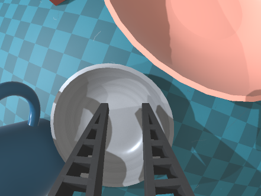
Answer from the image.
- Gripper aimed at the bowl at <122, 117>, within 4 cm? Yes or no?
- yes
